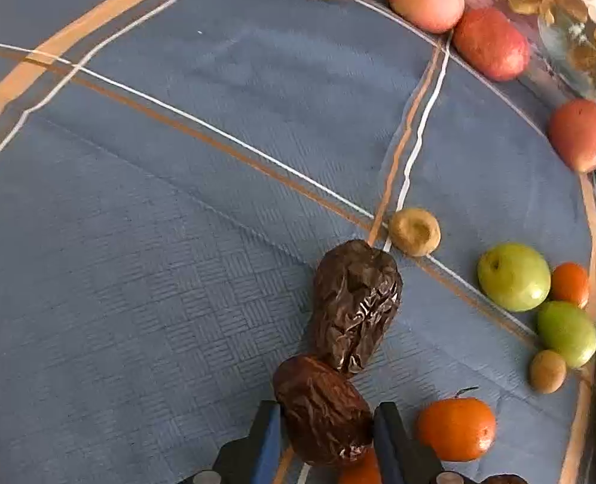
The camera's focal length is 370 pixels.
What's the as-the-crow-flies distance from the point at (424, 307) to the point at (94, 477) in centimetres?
16.8 cm.

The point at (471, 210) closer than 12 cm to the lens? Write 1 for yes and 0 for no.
0

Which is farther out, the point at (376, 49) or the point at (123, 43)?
The point at (376, 49).

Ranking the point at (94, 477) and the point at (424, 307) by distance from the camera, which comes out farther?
The point at (424, 307).

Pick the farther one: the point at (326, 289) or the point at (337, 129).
The point at (337, 129).

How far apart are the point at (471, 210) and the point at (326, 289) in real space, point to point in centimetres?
13.1 cm.

